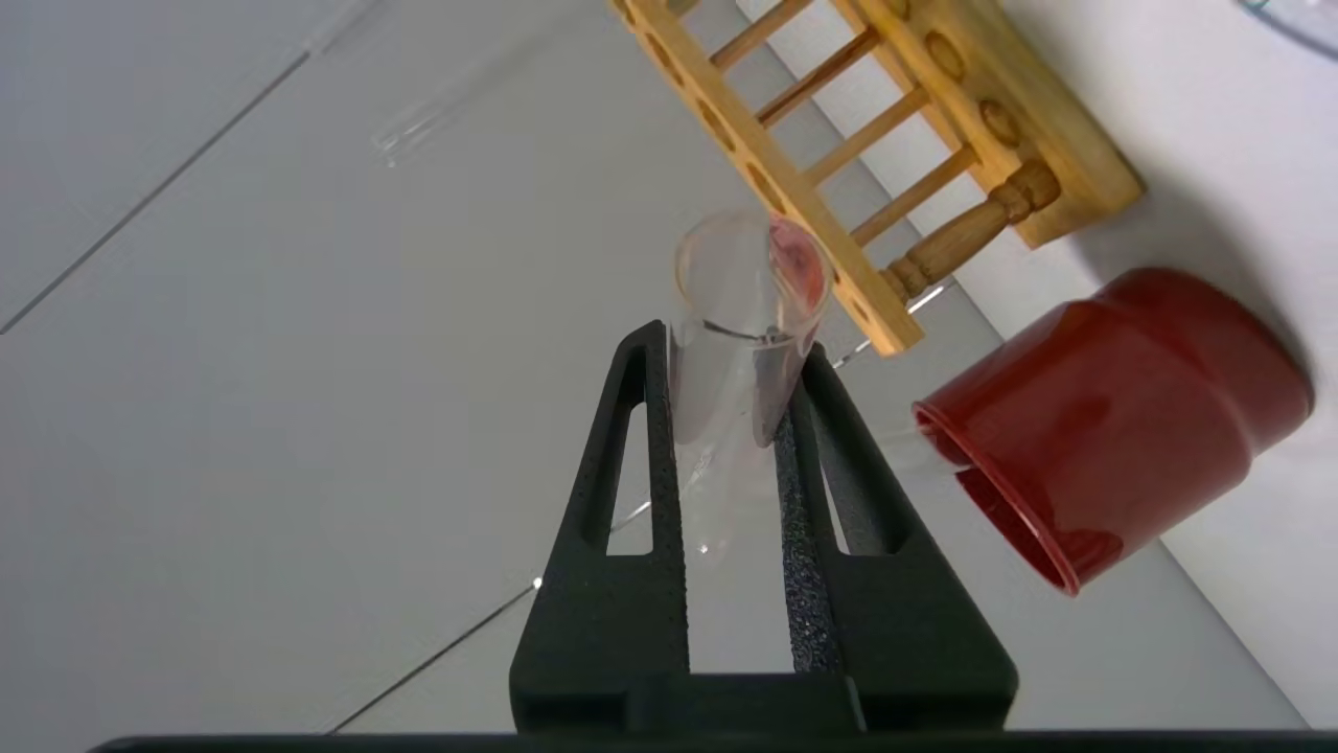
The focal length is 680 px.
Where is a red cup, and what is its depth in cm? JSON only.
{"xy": [1112, 419], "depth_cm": 20.5}
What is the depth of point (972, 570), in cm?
43.1
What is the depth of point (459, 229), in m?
0.473
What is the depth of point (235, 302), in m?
0.498
